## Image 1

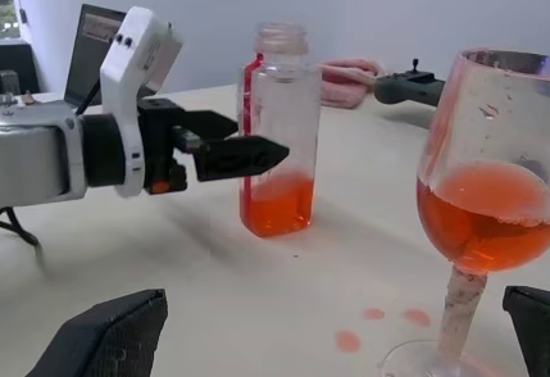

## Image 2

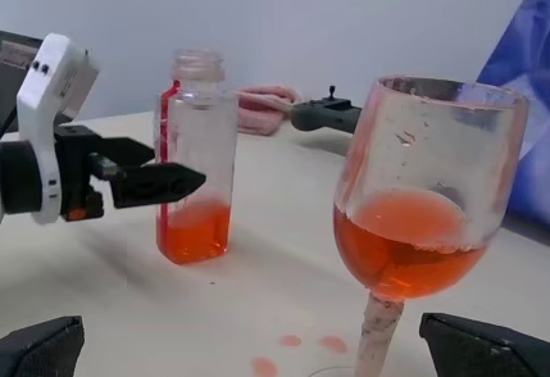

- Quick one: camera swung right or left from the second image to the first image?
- left
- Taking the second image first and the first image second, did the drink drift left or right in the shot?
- right
